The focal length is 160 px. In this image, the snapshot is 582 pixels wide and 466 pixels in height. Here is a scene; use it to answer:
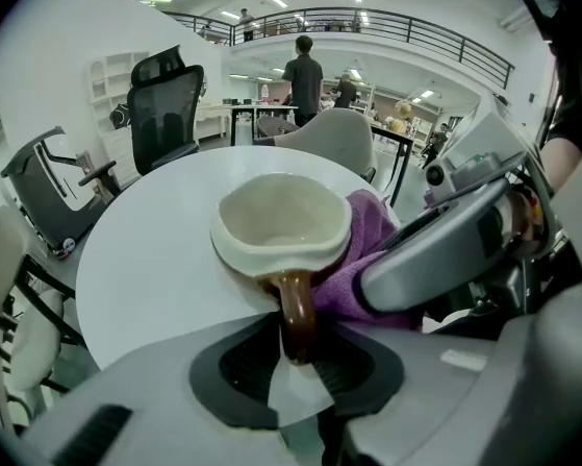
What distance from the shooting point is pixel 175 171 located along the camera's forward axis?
0.28 meters

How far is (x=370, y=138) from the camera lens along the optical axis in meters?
0.56

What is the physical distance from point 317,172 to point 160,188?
31.1 centimetres

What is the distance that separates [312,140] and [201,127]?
3491 mm

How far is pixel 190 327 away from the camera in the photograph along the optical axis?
10.7 cm

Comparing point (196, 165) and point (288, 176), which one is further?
point (196, 165)

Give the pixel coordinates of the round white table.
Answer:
(150, 266)

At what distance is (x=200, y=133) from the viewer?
2.93m

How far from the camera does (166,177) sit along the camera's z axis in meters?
0.27

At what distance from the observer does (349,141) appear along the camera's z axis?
630mm

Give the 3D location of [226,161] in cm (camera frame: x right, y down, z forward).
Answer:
(-14.7, -16.5, 32.8)

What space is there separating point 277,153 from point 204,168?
17.8 cm

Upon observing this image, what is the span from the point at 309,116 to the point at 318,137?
1.43m

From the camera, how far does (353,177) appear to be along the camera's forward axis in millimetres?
315

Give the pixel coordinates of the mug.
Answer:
(284, 224)

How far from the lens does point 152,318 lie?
0.10 m

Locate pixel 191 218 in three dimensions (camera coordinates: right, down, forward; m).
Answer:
(-0.138, -0.021, 0.196)
